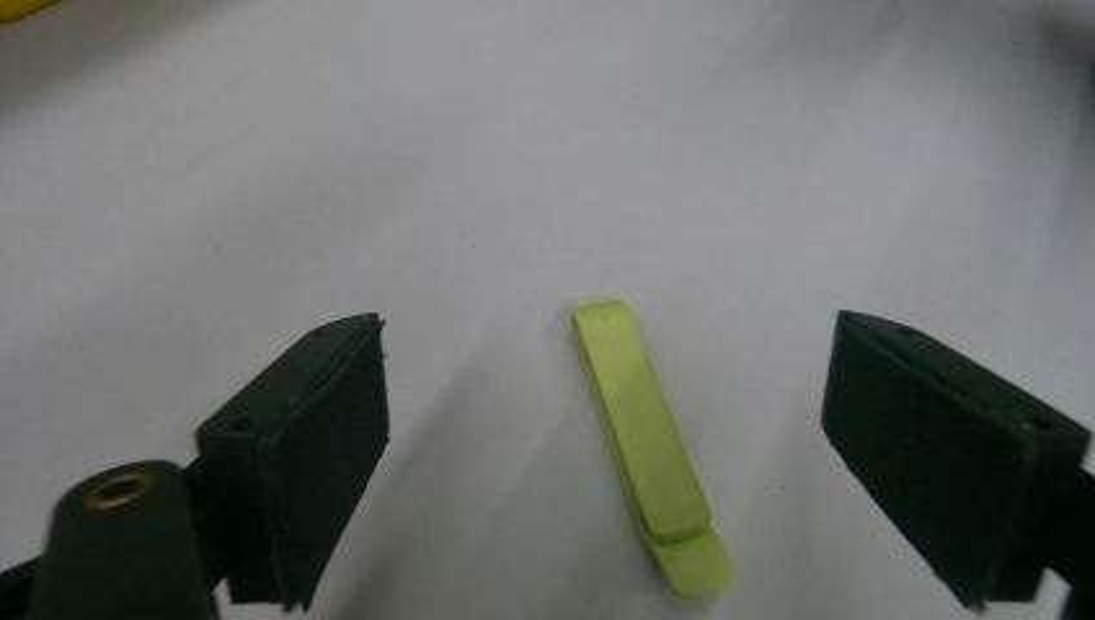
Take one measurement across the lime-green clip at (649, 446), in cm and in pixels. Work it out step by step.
Actual span: about 1.4 cm
Edges: (616, 460), (680, 435)
Apparent span = sqrt((680 - 616)^2 + (460 - 435)^2) = 69 px
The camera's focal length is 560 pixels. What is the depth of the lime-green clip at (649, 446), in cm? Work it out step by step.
Depth = focal length * actual span / apparent span = 560 * 1.4 / 69 = 11.4 cm
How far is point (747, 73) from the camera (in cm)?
19.4
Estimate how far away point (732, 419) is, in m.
0.131
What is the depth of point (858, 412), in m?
0.087
